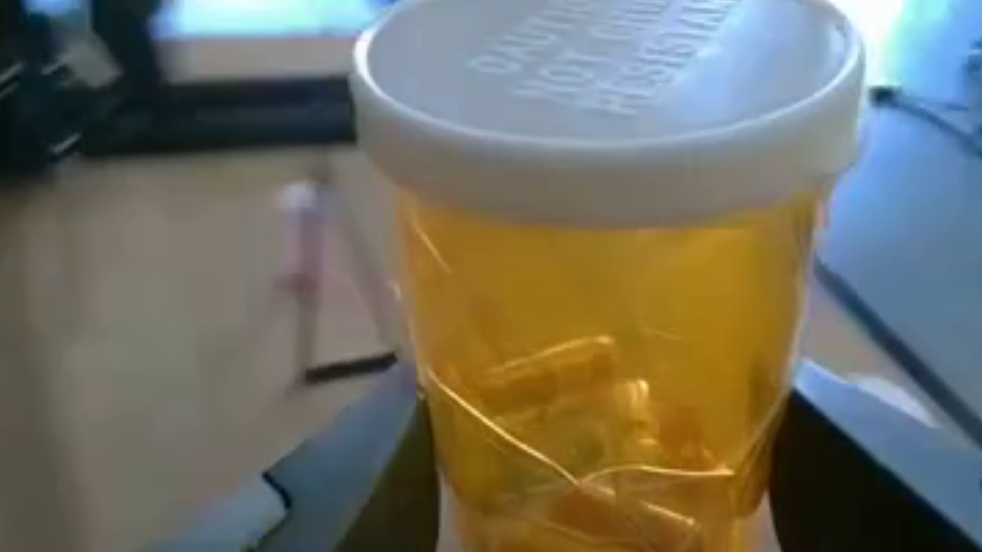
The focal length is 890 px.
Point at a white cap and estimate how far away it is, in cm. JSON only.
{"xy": [594, 89], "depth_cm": 7.6}
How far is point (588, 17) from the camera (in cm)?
8.7
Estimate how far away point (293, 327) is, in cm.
53.2
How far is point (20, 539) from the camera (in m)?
0.394
